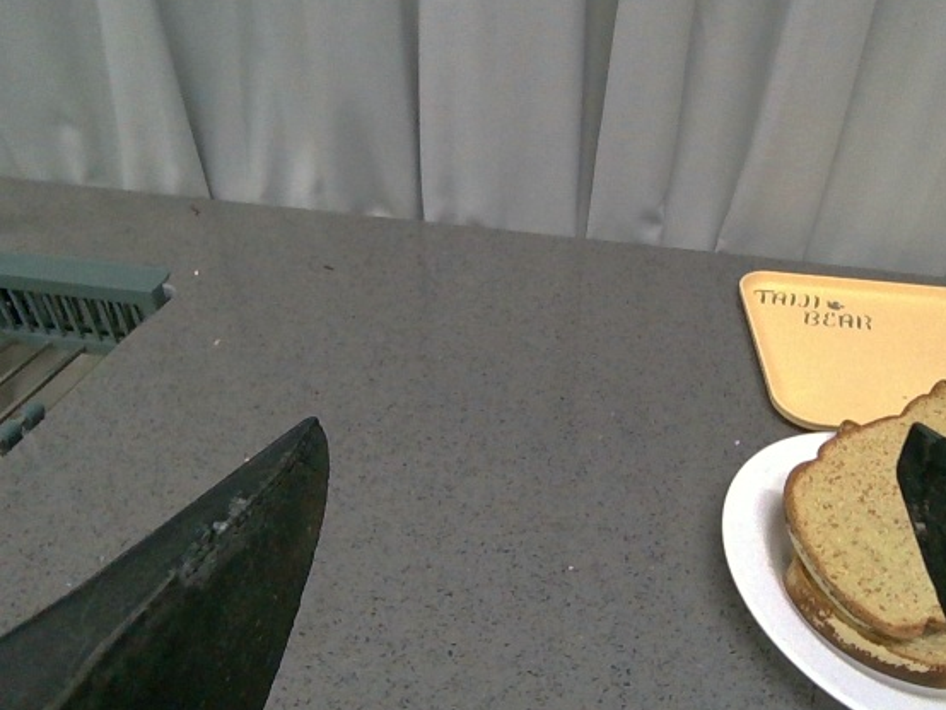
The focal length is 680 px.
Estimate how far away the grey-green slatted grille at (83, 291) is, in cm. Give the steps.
Real size: about 8.7 cm
Edges: (77, 346), (87, 260)
Size in the image = sqrt((87 - 77)^2 + (346 - 260)^2) = 87 px
Depth = focal length * real size / size in the image = 680 * 8.7 / 87 = 68.0 cm
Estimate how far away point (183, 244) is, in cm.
70.3
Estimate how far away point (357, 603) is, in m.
0.372
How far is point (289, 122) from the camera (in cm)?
74.1
